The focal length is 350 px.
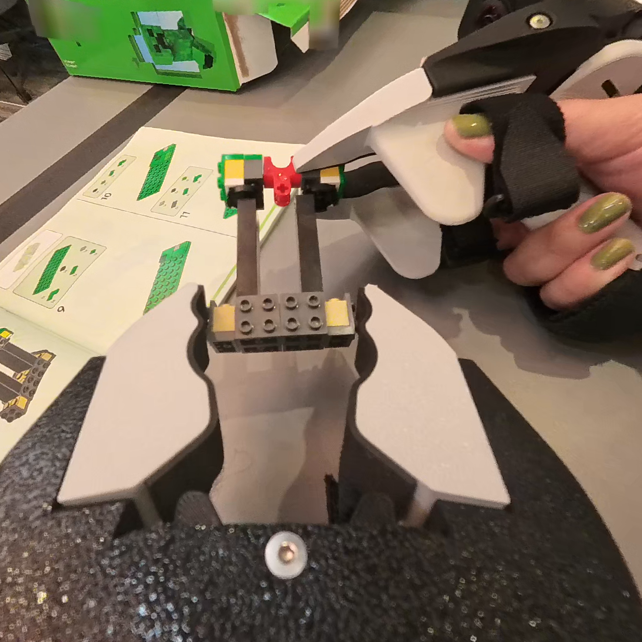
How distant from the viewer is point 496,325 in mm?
178

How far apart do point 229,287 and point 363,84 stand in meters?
0.234

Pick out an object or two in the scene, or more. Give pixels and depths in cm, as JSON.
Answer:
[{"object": "red connector", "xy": [281, 183], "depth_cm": 14.6}, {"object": "lego assembly", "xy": [281, 323], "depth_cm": 12.2}, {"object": "open instruction booklet", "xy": [99, 254], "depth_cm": 22.2}, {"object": "green set box", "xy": [153, 28], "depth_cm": 29.8}]

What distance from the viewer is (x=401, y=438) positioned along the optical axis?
0.242 feet

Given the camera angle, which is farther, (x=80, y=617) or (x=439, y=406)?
(x=439, y=406)

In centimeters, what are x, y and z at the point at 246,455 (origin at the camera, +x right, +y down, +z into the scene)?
(-3.4, 5.9, 15.4)

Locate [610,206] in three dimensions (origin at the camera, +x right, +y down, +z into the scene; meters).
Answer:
(0.095, -0.039, 0.129)

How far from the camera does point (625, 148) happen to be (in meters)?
0.124

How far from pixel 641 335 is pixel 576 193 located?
0.302ft

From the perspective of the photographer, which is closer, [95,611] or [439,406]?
[95,611]

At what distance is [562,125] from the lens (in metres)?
0.121

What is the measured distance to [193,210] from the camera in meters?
0.238

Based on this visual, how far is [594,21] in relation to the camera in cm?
12.5

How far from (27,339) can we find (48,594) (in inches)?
7.41

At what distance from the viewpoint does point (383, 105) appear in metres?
0.130

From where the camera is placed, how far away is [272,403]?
0.165 metres

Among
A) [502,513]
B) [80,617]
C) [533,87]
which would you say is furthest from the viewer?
[533,87]

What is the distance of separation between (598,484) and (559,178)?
11.0cm
